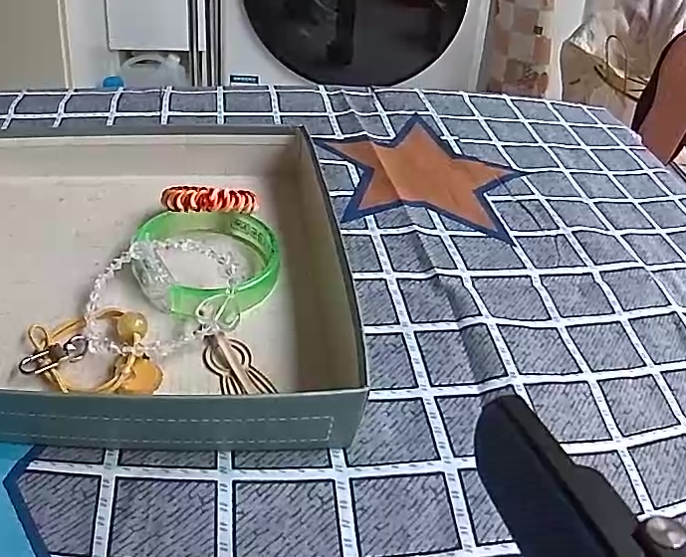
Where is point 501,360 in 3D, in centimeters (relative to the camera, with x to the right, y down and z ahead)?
(7.5, 3.8, 27.9)

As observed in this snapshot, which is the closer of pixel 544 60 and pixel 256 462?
pixel 256 462

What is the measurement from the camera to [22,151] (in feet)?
1.127

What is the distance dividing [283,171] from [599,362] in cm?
22.1

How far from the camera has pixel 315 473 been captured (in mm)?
224

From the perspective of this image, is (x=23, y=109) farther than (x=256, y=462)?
Yes

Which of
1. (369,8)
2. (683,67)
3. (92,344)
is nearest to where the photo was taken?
(92,344)

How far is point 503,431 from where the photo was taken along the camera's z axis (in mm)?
98

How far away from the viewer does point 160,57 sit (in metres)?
1.315

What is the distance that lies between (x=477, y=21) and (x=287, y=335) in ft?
3.990

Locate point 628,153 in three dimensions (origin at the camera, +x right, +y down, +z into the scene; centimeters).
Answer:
(25.2, -10.0, 48.3)

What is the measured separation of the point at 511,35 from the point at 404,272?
1.225 meters

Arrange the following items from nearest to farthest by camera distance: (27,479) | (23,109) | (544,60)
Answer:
(27,479) → (23,109) → (544,60)

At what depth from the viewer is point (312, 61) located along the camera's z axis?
1295mm

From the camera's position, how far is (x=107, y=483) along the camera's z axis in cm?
20.5

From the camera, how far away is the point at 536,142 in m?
0.474

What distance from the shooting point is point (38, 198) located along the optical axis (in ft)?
1.095

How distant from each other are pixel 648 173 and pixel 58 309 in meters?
0.445

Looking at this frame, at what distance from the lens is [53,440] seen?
0.209m

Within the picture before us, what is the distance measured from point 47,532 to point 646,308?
1.041ft

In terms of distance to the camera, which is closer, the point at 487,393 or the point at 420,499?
the point at 420,499

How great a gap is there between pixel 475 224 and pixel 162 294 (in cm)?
19.6

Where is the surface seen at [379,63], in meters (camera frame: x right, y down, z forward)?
(0.094, -0.476, 1.313)
